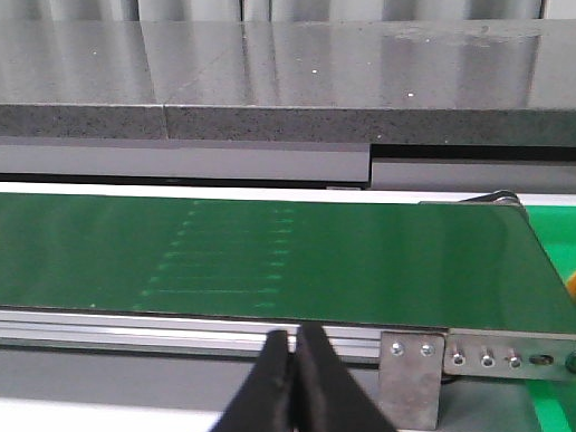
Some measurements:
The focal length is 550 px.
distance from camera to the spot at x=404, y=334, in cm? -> 29.1 cm
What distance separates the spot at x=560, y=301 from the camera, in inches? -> 12.1 in
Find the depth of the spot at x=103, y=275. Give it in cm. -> 34.2 cm
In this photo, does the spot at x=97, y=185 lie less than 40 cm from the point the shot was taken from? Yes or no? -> no
